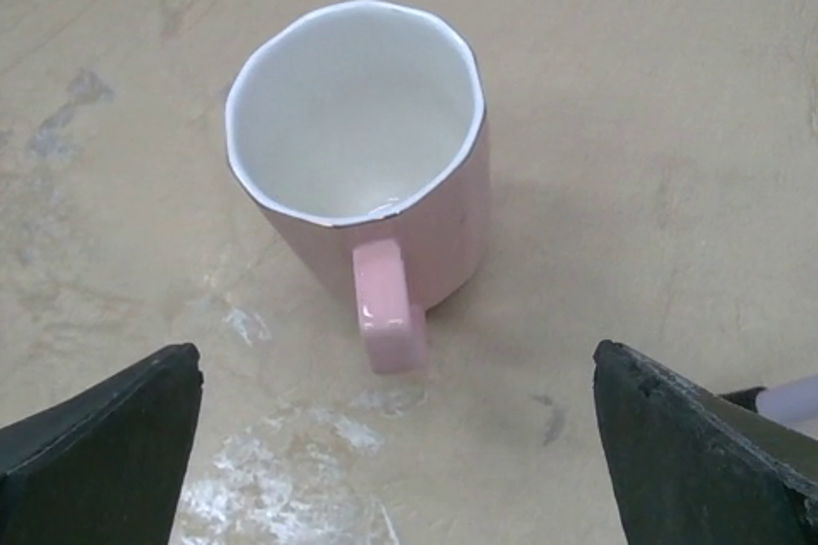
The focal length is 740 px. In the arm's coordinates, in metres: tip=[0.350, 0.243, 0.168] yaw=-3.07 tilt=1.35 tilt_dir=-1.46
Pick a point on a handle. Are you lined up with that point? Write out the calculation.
Handle: at (392, 320)
Going straight down, the gripper lands at: (460, 542)
Error right in the image ≈ -0.007 m
Error up in the image ≈ 0.042 m
Image right, in the arm's axes = (cos(yaw), sin(yaw)) = (cos(-3.07), sin(-3.07)) = (-0.997, -0.072)
Image up, in the arm's axes = (-sin(yaw), cos(yaw)) = (0.072, -0.997)
Move = error right × image right + error up × image up = -0.007 × (-0.997, -0.072) + 0.042 × (0.072, -0.997) = (0.010, -0.041) m
Goal = tip + move = (0.350, 0.243) + (0.010, -0.041) = (0.360, 0.202) m
Distance to move = √(0.010² + (-0.041)²) = 0.042 m
Lined up (within 0.02 m)? 0.042 ≥ 0.02, so no
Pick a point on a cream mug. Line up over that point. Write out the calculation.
Cream mug: at (357, 151)
Going straight down, the gripper lands at: (460, 542)
Error right in the image ≈ -0.025 m
Error up in the image ≈ 0.125 m
Image right, in the arm's axes = (cos(yaw), sin(yaw)) = (cos(-3.07), sin(-3.07)) = (-0.997, -0.072)
Image up, in the arm's axes = (-sin(yaw), cos(yaw)) = (0.072, -0.997)
Move = error right × image right + error up × image up = -0.025 × (-0.997, -0.072) + 0.125 × (0.072, -0.997) = (0.034, -0.123) m
Goal = tip + move = (0.350, 0.243) + (0.034, -0.123) = (0.384, 0.120) m
Distance to move = √(0.034² + (-0.123)²) = 0.128 m
Already lined up (within 0.02 m)? 0.128 ≥ 0.02, so no
